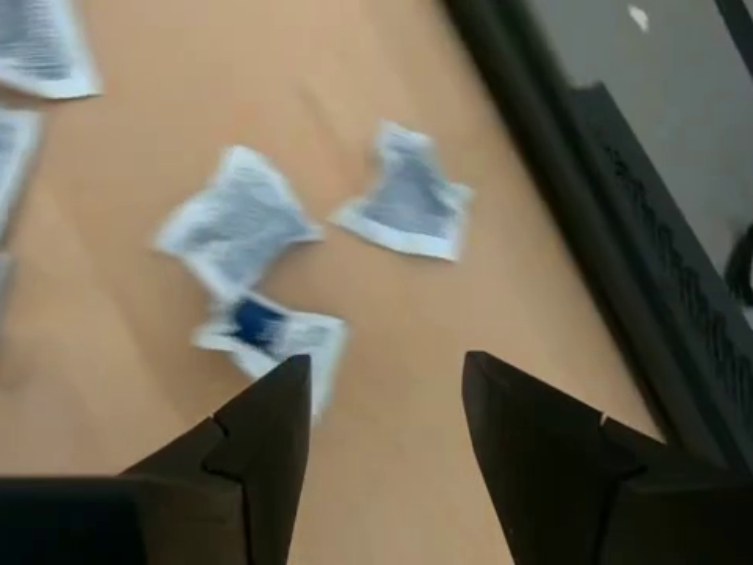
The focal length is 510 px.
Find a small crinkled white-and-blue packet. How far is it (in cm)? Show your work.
Location: (262, 331)
Edge pixels: (227, 306), (335, 375)
Size in pixels = √((335 - 227)² + (375 - 306)²) = 128 px
Physical size ≈ 4.6 cm
Depth = focal length × physical size / size in pixels = 510 × 4.6 / 128 = 18.3 cm
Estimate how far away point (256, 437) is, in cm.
6.8
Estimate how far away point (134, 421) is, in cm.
17.4
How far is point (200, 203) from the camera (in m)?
0.176
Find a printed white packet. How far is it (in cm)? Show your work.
Location: (228, 233)
Edge pixels: (199, 279), (285, 181)
Size in pixels = √((285 - 199)² + (279 - 181)²) = 130 px
Physical size ≈ 4.6 cm
Depth = focal length × physical size / size in pixels = 510 × 4.6 / 130 = 18.0 cm
